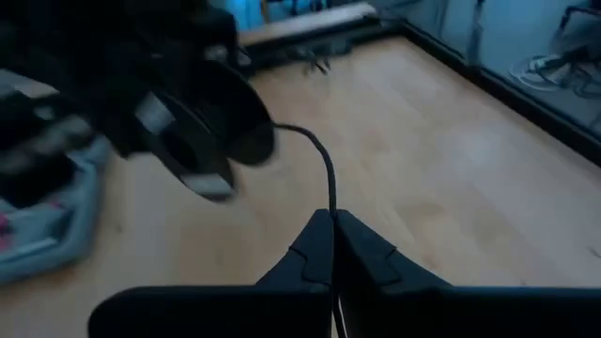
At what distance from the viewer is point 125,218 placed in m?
0.316

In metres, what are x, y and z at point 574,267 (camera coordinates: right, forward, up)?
(0.215, 0.242, -0.077)

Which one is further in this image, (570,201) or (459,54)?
(459,54)

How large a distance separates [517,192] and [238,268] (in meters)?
0.273

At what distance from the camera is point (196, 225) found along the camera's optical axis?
30.2 centimetres

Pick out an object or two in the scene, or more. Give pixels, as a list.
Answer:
- thin black cord (331, 180)

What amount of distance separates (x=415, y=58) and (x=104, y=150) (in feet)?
1.526

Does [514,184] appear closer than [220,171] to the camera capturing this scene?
No

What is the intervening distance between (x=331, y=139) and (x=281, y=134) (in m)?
0.063

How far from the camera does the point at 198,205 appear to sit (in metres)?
0.319

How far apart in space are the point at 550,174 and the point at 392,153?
156mm

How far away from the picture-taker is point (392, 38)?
21.09 inches

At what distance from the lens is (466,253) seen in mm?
258

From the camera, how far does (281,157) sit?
1.173ft

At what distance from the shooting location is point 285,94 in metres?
0.445

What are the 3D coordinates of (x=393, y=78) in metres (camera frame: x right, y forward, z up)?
(0.131, 0.450, 0.136)

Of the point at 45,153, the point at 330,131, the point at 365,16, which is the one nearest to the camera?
the point at 45,153

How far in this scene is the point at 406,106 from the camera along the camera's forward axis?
0.402 m
